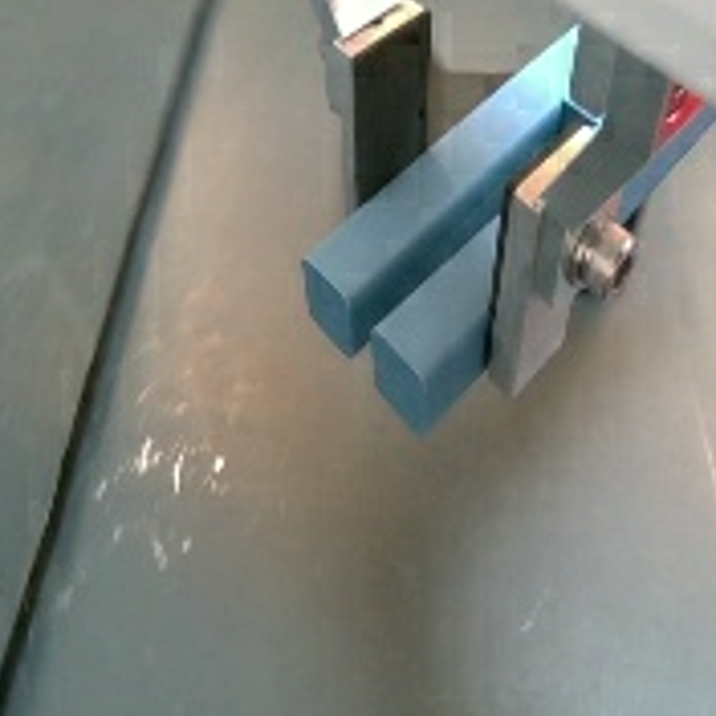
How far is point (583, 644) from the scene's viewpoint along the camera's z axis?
0.207 metres

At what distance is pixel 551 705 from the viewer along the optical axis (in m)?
0.198

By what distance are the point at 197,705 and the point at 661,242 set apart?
0.251m

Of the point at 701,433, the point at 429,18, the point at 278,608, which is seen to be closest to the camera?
the point at 429,18

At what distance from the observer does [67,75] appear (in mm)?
313

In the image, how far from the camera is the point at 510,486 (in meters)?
0.239

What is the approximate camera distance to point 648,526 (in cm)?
22.6

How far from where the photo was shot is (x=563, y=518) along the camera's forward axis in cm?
23.1

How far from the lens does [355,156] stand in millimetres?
148

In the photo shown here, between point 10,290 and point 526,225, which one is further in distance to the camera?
point 10,290

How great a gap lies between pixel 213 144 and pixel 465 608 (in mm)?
232

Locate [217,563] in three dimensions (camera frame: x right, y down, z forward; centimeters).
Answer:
(-5.1, 5.6, 23.2)

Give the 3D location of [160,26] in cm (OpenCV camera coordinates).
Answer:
(-11.0, -13.9, 37.2)

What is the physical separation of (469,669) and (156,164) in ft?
0.807

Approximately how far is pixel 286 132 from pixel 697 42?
1.000ft

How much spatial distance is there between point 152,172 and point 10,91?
2.62 inches

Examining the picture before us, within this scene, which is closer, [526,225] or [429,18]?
[526,225]

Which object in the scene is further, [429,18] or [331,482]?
[331,482]

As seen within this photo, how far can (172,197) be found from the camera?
33.2 centimetres

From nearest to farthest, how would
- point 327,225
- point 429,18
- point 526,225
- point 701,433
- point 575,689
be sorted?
1. point 526,225
2. point 429,18
3. point 575,689
4. point 701,433
5. point 327,225

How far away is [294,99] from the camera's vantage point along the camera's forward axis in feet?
1.201

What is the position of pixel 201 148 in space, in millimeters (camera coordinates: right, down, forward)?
(-82, -83, 350)

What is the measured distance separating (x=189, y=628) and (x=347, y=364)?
101mm
